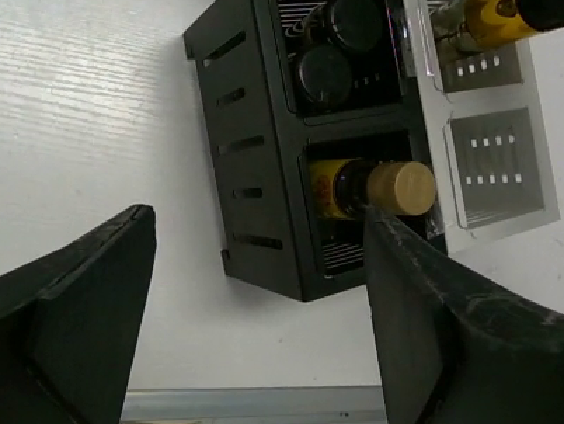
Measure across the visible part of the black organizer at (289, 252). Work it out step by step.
Actual size ~ 15.0 cm
Opposite edges: (210, 148), (422, 111)
Size in pixels = sqrt((422 - 210)**2 + (148 - 111)**2) = 215 px
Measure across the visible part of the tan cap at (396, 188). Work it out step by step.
Actual size ~ 3.6 cm
Opposite edges: (366, 188), (435, 188)
Size in pixels = 435 - 366 = 69 px
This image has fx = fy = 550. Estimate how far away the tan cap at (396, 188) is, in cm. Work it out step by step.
Distance from the camera = focal length * actual size / size in pixels = 550 * 3.6 / 69 = 28.7 cm
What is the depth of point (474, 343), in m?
0.064
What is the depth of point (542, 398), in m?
0.051
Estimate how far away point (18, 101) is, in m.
0.371
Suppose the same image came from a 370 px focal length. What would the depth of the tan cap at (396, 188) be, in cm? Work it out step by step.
Distance from the camera = focal length * actual size / size in pixels = 370 * 3.6 / 69 = 19.3 cm
